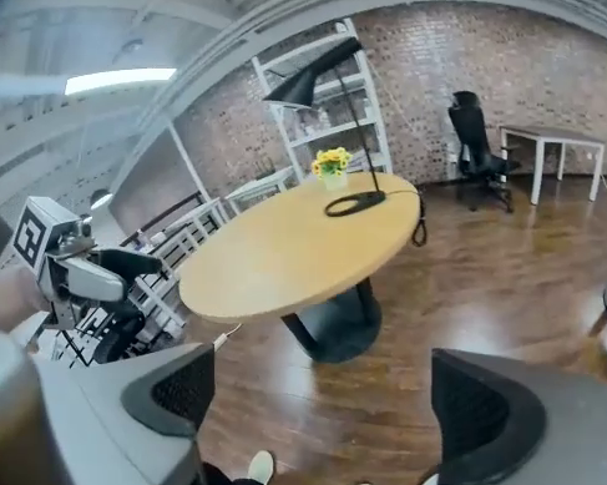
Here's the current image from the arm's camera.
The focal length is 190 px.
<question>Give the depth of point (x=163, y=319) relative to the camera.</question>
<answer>About 2.08m</answer>
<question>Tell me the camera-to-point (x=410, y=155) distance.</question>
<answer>About 2.25m</answer>
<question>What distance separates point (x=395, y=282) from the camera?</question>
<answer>About 1.24m</answer>
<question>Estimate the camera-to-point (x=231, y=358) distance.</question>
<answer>About 1.23m</answer>
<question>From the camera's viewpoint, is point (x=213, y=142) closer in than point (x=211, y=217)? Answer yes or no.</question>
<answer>Yes</answer>
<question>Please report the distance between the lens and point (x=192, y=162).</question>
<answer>About 3.49m</answer>
